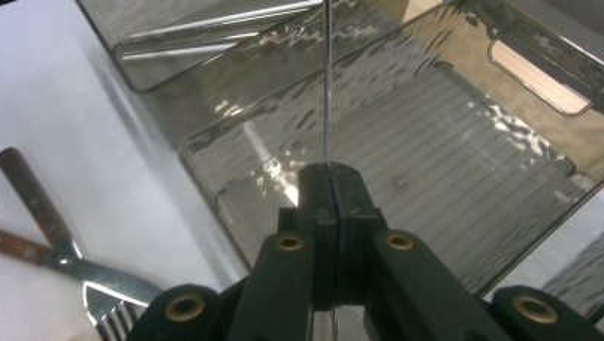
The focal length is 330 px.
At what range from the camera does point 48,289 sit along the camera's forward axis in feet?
0.71

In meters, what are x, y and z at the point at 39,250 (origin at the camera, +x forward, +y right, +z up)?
(0.218, -0.179, -0.055)

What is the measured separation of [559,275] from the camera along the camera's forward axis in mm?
224

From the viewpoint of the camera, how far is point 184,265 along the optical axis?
8.85 inches

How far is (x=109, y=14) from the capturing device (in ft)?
0.96

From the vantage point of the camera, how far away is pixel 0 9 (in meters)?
0.34

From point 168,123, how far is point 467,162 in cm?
23.4

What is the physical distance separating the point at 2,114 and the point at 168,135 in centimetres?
16.7

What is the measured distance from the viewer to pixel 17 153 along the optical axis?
25.3cm

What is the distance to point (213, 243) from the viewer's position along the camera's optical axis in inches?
9.13

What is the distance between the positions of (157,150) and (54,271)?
0.361 ft

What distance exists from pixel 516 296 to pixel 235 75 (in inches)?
8.61

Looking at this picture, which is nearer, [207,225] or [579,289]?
[579,289]

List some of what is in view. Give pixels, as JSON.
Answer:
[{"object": "thin metal utensil", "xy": [328, 78]}]

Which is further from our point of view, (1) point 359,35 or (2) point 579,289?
(1) point 359,35

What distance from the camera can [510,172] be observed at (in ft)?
0.85

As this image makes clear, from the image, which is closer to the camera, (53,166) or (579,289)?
(579,289)

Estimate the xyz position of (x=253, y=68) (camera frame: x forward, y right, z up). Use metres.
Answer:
(0.242, -0.036, 0.077)
